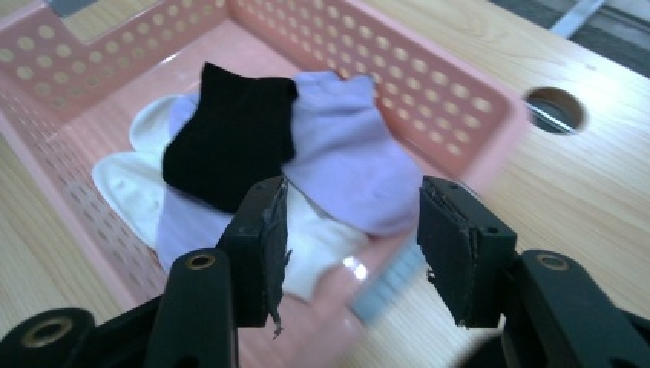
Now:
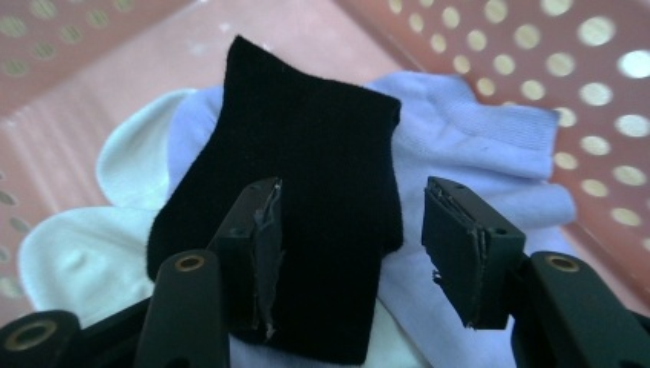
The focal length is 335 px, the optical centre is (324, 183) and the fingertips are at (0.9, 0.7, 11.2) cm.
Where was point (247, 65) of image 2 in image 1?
[212, 77]
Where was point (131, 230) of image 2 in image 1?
[151, 164]
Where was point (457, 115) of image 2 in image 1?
[330, 88]
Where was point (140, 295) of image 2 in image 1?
[155, 205]
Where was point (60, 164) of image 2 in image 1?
[101, 146]
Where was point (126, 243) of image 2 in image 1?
[147, 172]
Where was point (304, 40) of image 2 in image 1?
[237, 57]
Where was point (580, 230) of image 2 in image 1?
[404, 139]
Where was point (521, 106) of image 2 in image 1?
[358, 76]
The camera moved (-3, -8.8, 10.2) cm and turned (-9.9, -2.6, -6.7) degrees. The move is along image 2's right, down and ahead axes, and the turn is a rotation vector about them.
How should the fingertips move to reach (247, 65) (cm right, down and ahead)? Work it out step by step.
Same point in image 1: (212, 77)
Lens distortion: small
Corrected for the turn = (212, 77) rotated by (9.9, 2.6, 6.7) degrees = (238, -2)
Shift in y = -2 − 65 = -67 px
Pixels from centre = -2 − 183 = -185 px
Depth = (focal length × move down − pixels from centre × move ahead) ÷ shift = (335 × (-8.8) − (-185) × 10.2) ÷ (-67) = (-2948 − (-1887)) ÷ (-67) = -1061 ÷ (-67) = 15.8 cm
Right of the camera = (x − centre x) × depth ÷ focal length = (247 − 324) × 15.8 ÷ 335 = -3.6 cm
Down from the camera = (y − centre y) × depth ÷ focal length = (65 − 183) × 15.8 ÷ 335 = -5.6 cm
Offset = (right, down, depth) − fingertips = (-3.6, -5.6, 15.8) − (0.9, 0.7, 11.2) = (-4.5, -6.3, 4.6) cm
If I closed now, would that point be between the fingertips? no
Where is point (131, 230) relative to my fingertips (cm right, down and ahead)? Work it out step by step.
Same point in image 1: (151, 164)
Lens distortion: small
Corrected for the turn = (151, 164) rotated by (9.9, 2.6, 6.7) degrees = (172, 86)
Shift in y = 86 − 230 = -144 px
Pixels from centre = 86 − 183 = -97 px
Depth = (focal length × move down − pixels from centre × move ahead) ÷ shift = (335 × (-8.8) − (-97) × 10.2) ÷ (-144) = (-2948 − (-989.4)) ÷ (-144) = -1958.6 ÷ (-144) = 13.6 cm
Right of the camera = (x − centre x) × depth ÷ focal length = (131 − 324) × 13.6 ÷ 335 = -7.8 cm
Down from the camera = (y − centre y) × depth ÷ focal length = (230 − 183) × 13.6 ÷ 335 = 1.9 cm
Offset = (right, down, depth) − fingertips = (-7.8, 1.9, 13.6) − (0.9, 0.7, 11.2) = (-8.7, 1.2, 2.4) cm
If I closed now, would that point be between the fingertips? no
